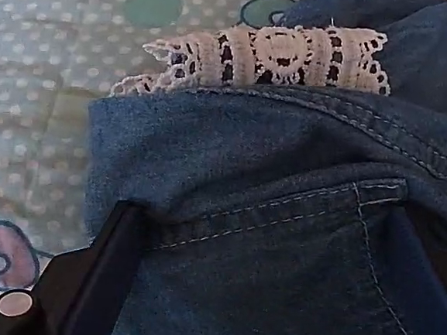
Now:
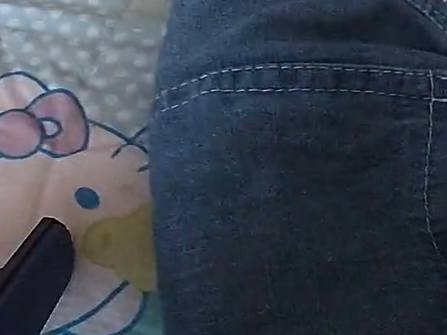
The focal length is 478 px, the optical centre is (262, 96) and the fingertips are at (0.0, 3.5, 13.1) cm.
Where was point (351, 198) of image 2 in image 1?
[301, 323]
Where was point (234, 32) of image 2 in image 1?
[159, 180]
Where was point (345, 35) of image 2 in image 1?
[272, 172]
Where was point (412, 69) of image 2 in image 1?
[337, 187]
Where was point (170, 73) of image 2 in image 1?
[100, 223]
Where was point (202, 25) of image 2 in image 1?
[125, 173]
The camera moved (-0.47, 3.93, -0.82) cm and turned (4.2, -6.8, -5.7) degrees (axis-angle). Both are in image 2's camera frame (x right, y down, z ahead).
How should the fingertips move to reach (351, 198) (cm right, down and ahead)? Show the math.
Match in image 1: (301, 323)
Lens distortion: too large to triangulate
Estimated depth ≈ 10.0 cm
Right of the camera = (x − centre x) × depth / focal length = (351 − 262) × 10.0 / 478 = 1.9 cm
Down from the camera = (y − centre y) × depth / focal length = (198 − 96) × 10.0 / 478 = 2.1 cm
Offset = (right, down, depth) − fingertips = (1.9, 2.1, 10.0) − (0.0, 3.5, 13.1) = (1.9, -1.4, -3.1) cm
Between the fingers? no
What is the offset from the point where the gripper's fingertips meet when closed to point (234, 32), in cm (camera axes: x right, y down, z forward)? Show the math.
Match in image 1: (159, 180)
Lens distortion: small
Corrected for the turn = (159, 180) rotated by (-4.2, 6.8, 5.7) degrees = (207, 207)
Disparity in y = 207 − 32 = 175 px
Pixels from centre = 207 − 96 = 111 px
Depth = (focal length × move down − pixels from centre × move ahead) / disparity = (478 × 3.93 − 111 × (-0.82)) / 175 = (1878.54 − (-91.02)) / 175 = 1969.56 / 175 = 11.3 cm
Right of the camera = (x − centre x) × depth / focal length = (234 − 262) × 11.3 / 478 = -0.7 cm
Down from the camera = (y − centre y) × depth / focal length = (32 − 96) × 11.3 / 478 = -1.5 cm
Offset = (right, down, depth) − fingertips = (-0.7, -1.5, 11.3) − (0.0, 3.5, 13.1) = (-0.7, -5.0, -1.8) cm
Between the fingers? no
